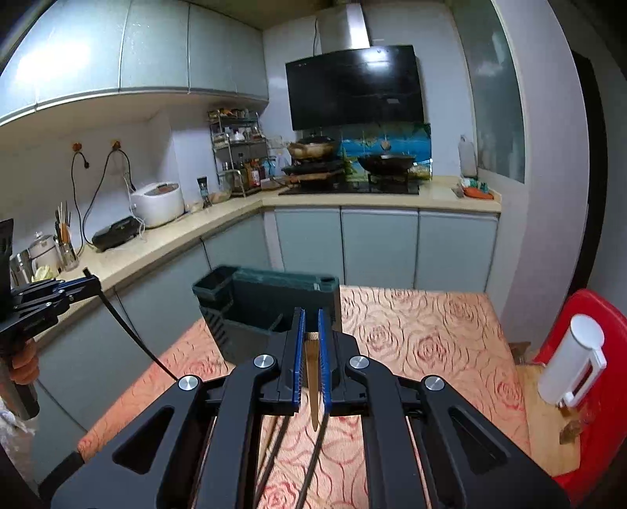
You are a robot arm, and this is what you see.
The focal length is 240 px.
I wonder if point column 137, row 216 is further away from the camera than point column 420, row 368. Return a boolean. true
Looking from the camera, how much further away is point column 444, row 256 than point column 421, row 346? Give it in centimetres. A rough figure will do. 62 cm
Point column 406, row 373 — depth? Give it in centimetres. A rough figure will do. 33 cm
how far point column 173, row 84 from point column 444, row 256
Give it in centimetres. A rough figure will do. 155 cm
How much farther away does point column 433, row 74 sit than point column 173, row 84? Give it in centimetres. A rough figure will do. 23 cm
